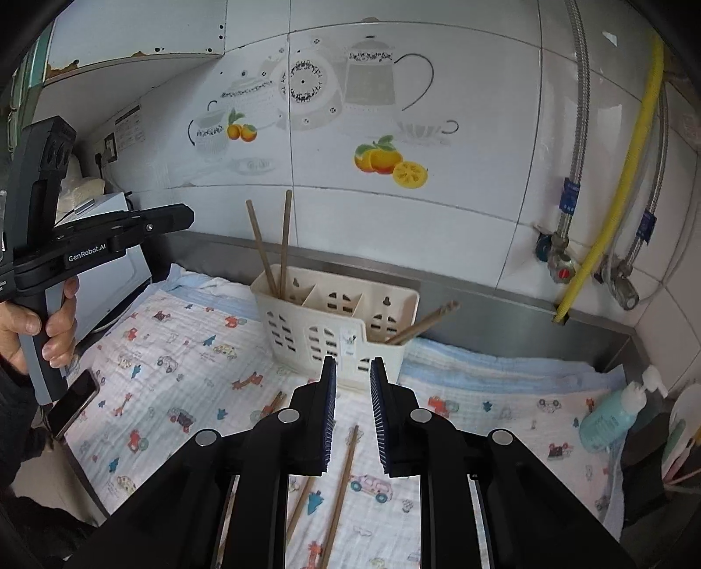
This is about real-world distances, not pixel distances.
How distant is the spot at 198,99 from the spot at 461,289? About 54.9 centimeters
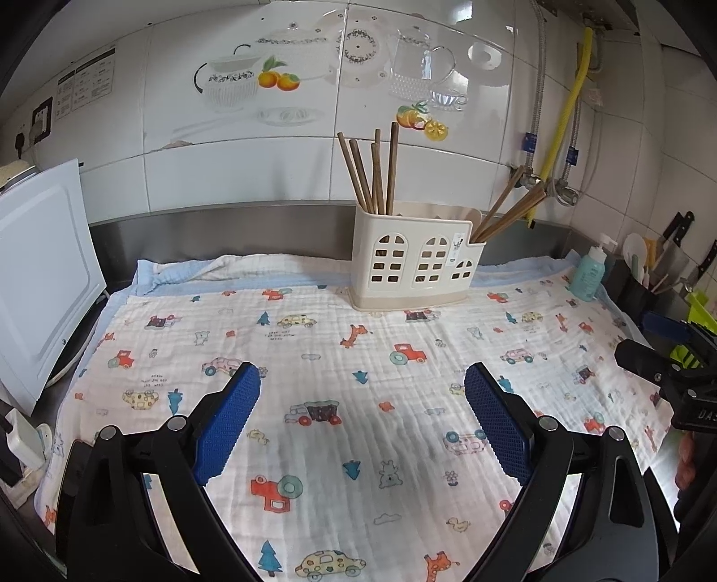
How distant is the spot at 425,139 from the spot at 263,212? About 29.9 centimeters
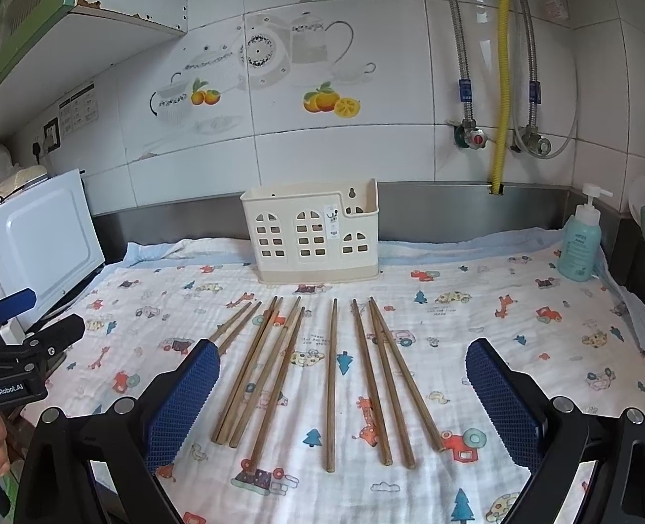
How distant is the spot at 460,247 from the spot at 386,96? About 30.7 centimeters
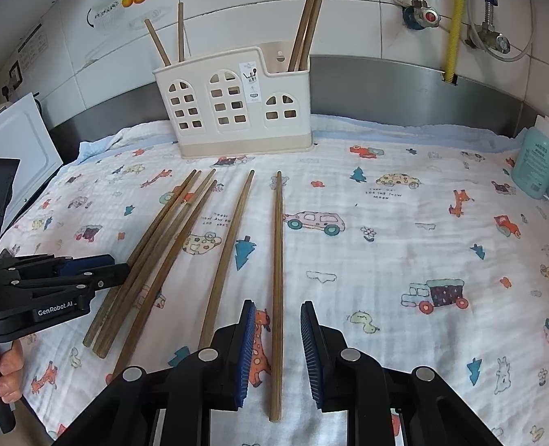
How distant is the spot at 203,384 from the spot at 68,278? About 14.3 centimeters
